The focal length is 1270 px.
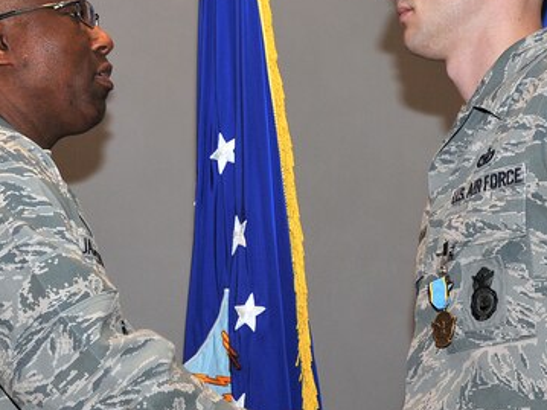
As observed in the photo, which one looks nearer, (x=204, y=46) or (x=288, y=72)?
(x=204, y=46)

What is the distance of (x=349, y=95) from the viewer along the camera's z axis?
12.7 ft

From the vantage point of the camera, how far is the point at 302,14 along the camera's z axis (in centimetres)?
391

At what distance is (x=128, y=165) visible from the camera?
12.5ft

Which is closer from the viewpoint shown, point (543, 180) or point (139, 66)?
point (543, 180)

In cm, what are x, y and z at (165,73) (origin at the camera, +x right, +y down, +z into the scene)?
(-33, -40, 388)

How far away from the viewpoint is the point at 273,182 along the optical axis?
9.68ft

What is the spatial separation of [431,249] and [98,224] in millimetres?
1747

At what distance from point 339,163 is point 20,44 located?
1582 millimetres

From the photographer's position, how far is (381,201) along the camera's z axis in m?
3.81

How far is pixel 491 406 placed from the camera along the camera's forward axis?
6.45 ft

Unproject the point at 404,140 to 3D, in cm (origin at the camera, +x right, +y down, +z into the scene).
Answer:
(39, -19, 382)

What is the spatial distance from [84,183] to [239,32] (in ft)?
3.13

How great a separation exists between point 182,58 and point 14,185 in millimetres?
1932

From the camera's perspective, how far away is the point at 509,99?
2171 mm

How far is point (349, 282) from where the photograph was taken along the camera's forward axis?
3.79 metres

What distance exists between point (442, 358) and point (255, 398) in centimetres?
82

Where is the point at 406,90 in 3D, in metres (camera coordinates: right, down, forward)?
(0.40, -0.34, 3.84)

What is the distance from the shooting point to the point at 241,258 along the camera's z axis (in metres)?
2.92

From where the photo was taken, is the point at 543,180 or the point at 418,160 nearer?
the point at 543,180

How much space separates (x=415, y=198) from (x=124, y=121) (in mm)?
907

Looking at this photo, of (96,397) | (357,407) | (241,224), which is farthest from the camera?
(357,407)

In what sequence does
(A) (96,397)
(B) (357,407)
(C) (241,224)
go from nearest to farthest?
(A) (96,397) → (C) (241,224) → (B) (357,407)
